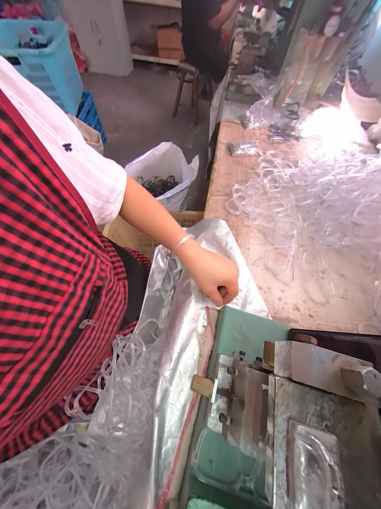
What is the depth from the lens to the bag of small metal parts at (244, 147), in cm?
63.4
